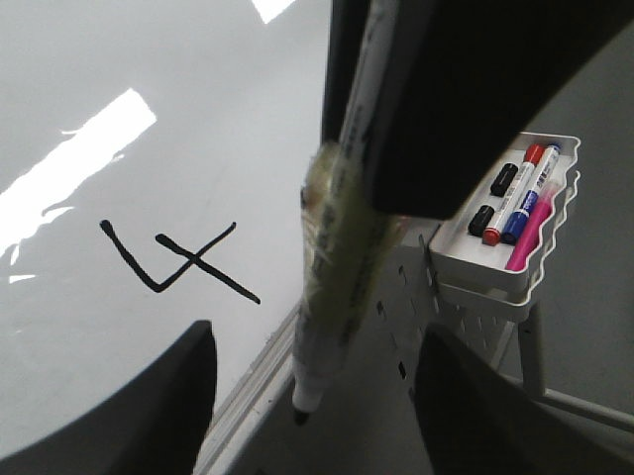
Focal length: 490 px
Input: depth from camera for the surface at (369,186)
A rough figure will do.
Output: 10cm from the camera.
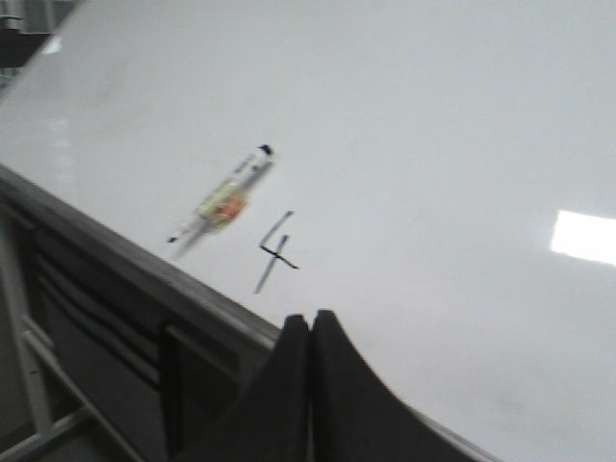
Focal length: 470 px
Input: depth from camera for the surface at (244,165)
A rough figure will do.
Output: 45cm from the camera.
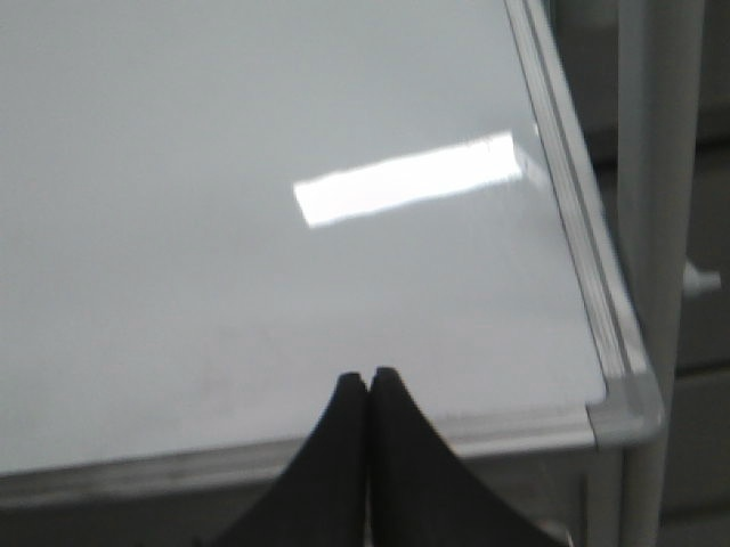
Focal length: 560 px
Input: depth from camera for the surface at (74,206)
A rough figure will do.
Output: 31cm from the camera.
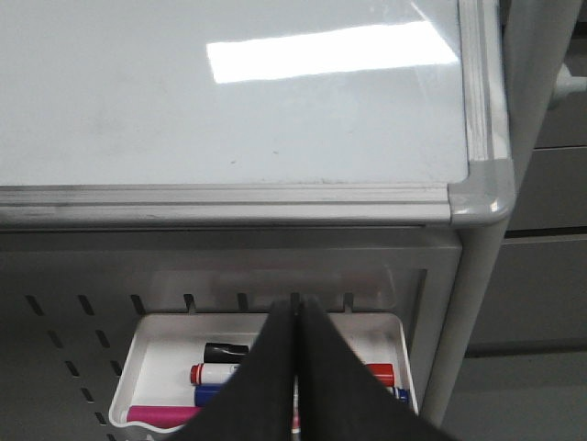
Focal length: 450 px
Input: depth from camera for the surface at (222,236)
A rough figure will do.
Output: 27cm from the camera.
